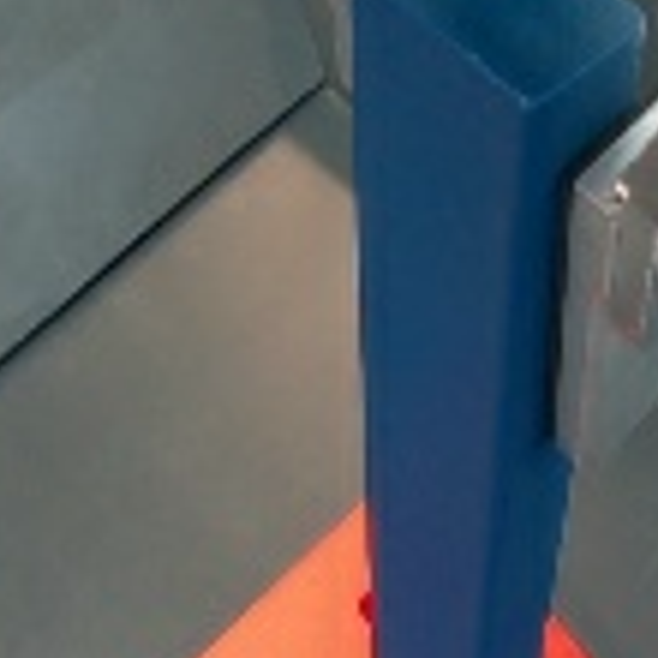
Which is nearest the camera out of pixel (62, 421) and pixel (409, 547)?
A. pixel (409, 547)
B. pixel (62, 421)
A
Which is nearest the camera out of pixel (296, 451) and pixel (379, 248)?
A. pixel (296, 451)
B. pixel (379, 248)
B
Which is nearest the camera out of pixel (361, 631) and pixel (50, 469)?
A. pixel (50, 469)
B. pixel (361, 631)
B
In this image, is pixel (379, 86) over 20 cm away from the camera?
A. No
B. Yes
A
Length of the straight line joining pixel (361, 631) and pixel (296, 451)?
A. 3 cm
B. 4 cm
C. 12 cm
D. 7 cm
C
